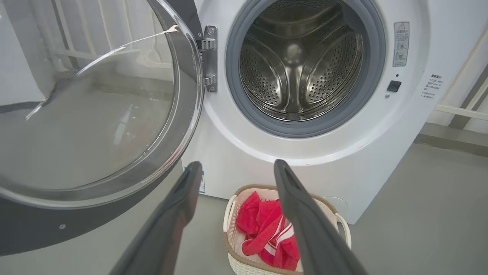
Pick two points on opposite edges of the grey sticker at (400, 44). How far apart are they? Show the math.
Real span ≈ 8.0 cm
Edges: (400, 66), (401, 22)
Apparent span = sqrt((401 - 400)^2 + (66 - 22)^2) = 44 px
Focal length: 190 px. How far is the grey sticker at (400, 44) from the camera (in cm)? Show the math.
Depth = focal length * real span / apparent span = 190 * 8.0 / 44 = 34.5 cm
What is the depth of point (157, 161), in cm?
29.7
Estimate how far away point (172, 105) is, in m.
0.325
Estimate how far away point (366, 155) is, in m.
0.446
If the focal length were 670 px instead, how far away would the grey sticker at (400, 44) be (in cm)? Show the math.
Depth = focal length * real span / apparent span = 670 * 8.0 / 44 = 121.8 cm
